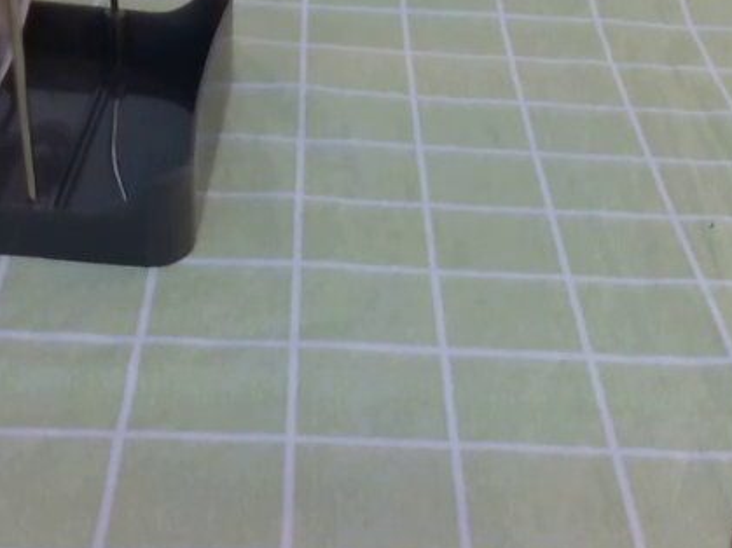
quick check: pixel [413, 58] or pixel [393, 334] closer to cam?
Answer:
Between pixel [413, 58] and pixel [393, 334], the lens is nearest to pixel [393, 334].
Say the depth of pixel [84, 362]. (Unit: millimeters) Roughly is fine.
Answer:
Looking through the camera, pixel [84, 362] is about 323 mm away.
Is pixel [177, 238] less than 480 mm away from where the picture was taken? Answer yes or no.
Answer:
Yes.
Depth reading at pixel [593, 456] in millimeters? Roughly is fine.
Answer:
Measured from the camera, pixel [593, 456] is 312 mm away.
